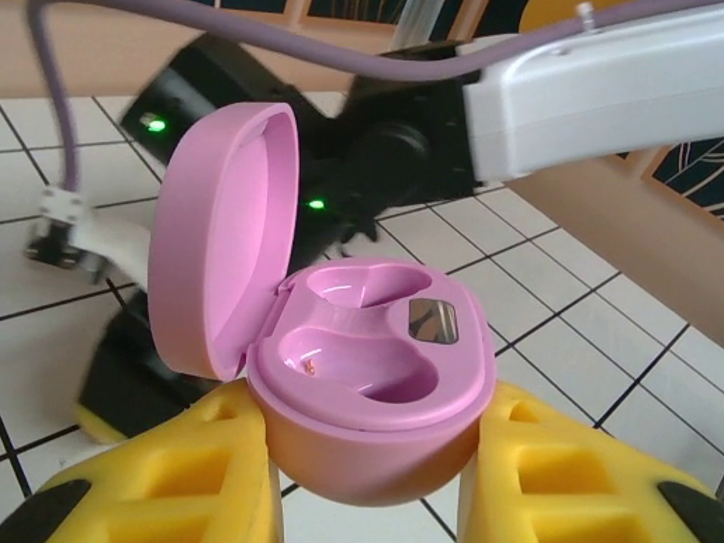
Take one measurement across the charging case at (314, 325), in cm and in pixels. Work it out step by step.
True span ≈ 5.7 cm
Edges: (166, 173), (458, 472)
Span in pixels = √((458 - 166)² + (472 - 173)²) = 418 px
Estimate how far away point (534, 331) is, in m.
0.57
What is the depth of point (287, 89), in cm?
29.1
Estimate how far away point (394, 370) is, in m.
0.09
